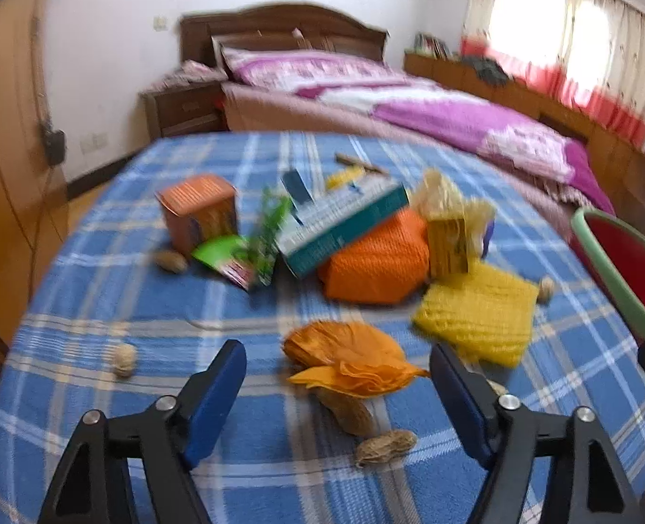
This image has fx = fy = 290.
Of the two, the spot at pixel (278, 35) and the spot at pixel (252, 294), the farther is the spot at pixel (278, 35).
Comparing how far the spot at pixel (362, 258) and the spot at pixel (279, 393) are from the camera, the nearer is the spot at pixel (279, 393).
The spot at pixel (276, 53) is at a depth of 161.5 centimetres.
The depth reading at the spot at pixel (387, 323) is 17.4 centimetres.
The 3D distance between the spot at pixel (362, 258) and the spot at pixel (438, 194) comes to 8.0 centimetres.
